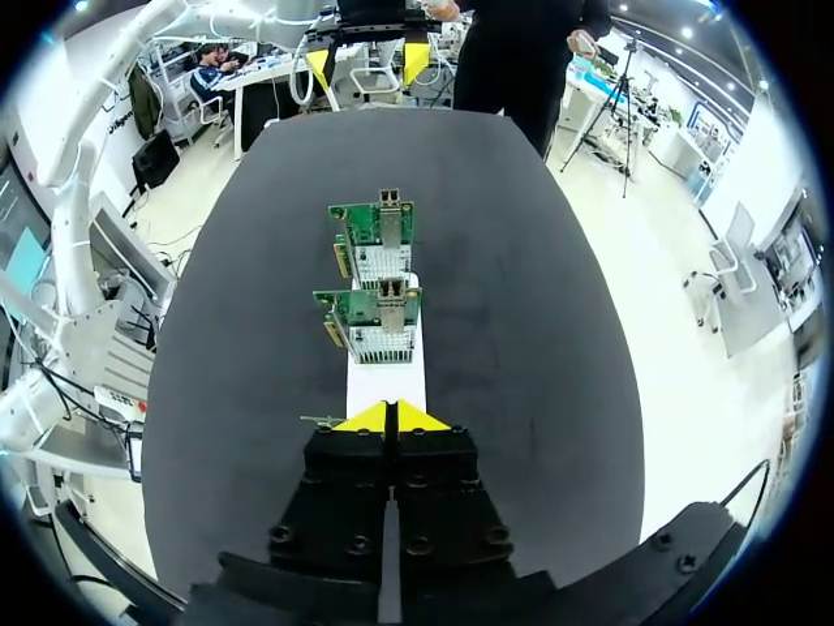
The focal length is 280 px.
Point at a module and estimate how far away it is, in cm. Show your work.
Pixel: (372, 248)
Edge pixels: (334, 245), (412, 234)
Span in pixels = √((412 - 334)² + (245 - 234)²) = 79 px
Actual span ≈ 6.7 cm
Depth = focal length × actual span / span in pixels = 280 × 6.7 / 79 = 23.7 cm
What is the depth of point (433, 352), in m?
0.291
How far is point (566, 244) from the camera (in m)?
0.360
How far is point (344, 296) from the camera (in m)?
0.171
